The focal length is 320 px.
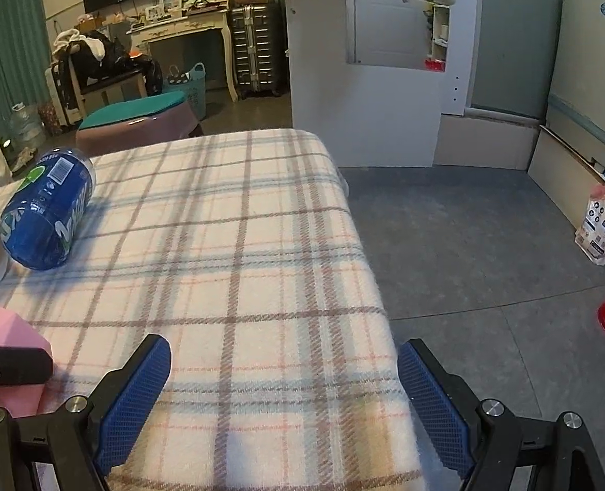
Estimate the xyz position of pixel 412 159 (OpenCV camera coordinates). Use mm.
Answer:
(480, -375, 1296)

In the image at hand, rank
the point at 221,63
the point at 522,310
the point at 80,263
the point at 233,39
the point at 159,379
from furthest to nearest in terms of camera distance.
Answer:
the point at 221,63
the point at 233,39
the point at 522,310
the point at 80,263
the point at 159,379

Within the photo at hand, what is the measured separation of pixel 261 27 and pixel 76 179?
210.9cm

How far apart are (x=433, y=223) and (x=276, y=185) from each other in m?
0.894

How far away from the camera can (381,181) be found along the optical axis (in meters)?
1.229

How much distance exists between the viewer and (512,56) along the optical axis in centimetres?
97.4

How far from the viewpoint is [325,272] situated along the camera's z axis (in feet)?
0.642

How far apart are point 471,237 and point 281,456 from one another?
1047mm

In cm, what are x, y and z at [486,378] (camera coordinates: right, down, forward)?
(44.3, 31.2, 61.8)

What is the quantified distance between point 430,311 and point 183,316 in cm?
73.5

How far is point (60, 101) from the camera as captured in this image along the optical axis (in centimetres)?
194.4

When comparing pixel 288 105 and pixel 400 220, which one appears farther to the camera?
pixel 288 105

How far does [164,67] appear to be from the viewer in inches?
80.00

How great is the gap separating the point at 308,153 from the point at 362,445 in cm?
26.6

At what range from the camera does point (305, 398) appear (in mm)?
137

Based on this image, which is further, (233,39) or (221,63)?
(221,63)

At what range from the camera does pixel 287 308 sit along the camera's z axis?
6.94 inches

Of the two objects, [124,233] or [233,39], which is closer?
[124,233]

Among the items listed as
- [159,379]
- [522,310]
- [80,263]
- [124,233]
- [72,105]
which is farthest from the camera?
[72,105]

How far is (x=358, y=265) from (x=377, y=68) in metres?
1.078

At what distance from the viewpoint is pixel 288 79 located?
2.173 meters

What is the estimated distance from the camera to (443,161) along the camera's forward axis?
4.344ft

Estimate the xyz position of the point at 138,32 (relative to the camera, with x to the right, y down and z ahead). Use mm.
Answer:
(-1147, -1544, 1687)
